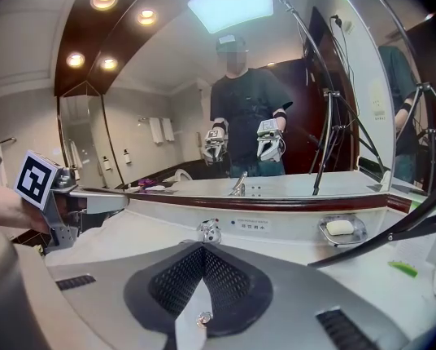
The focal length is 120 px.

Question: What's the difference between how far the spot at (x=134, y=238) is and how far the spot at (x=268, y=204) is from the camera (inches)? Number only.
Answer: 4.4

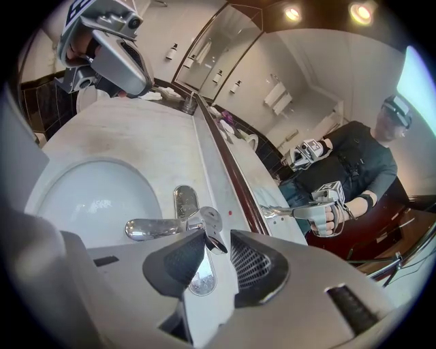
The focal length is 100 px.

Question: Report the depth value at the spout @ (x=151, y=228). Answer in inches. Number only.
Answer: 4.5

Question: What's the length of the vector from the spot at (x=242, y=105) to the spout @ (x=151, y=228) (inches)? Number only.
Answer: 61.7

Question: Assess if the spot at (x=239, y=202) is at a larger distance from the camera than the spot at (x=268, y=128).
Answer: No.

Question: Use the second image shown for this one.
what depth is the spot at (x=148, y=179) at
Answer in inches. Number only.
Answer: 9.5

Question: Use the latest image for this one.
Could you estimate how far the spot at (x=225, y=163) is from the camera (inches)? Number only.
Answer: 11.4

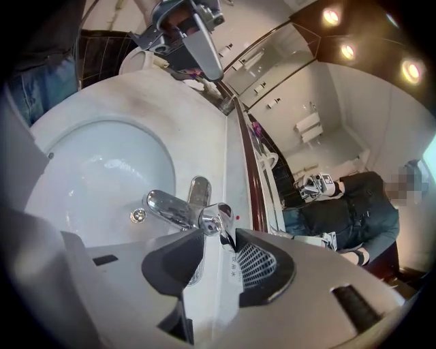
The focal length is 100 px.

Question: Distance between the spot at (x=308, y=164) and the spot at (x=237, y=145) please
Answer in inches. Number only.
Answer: 62.7

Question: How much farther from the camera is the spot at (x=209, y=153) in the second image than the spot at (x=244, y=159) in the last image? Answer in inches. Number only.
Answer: 2.1

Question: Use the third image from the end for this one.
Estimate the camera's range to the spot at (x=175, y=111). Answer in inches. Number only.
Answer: 74.1

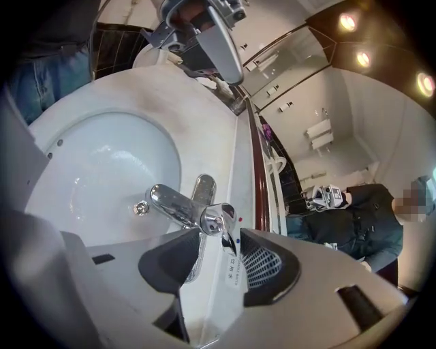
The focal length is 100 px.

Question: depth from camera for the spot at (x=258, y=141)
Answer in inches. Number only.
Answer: 14.3

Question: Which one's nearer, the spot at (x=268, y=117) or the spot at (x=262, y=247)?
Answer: spot at (x=262, y=247)

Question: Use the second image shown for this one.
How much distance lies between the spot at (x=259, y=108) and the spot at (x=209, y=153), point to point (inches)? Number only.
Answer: 55.2

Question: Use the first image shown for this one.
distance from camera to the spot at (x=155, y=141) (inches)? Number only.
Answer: 61.1

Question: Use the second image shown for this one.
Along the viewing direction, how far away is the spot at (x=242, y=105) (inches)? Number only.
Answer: 48.3

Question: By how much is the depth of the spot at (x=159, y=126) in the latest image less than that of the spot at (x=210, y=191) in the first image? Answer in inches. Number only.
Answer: 21.6

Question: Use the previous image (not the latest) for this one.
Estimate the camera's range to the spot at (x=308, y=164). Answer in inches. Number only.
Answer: 51.2

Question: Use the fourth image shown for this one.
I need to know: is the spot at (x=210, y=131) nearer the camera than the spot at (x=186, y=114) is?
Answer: No.

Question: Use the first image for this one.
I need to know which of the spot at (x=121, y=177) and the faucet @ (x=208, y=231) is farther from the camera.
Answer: spot at (x=121, y=177)

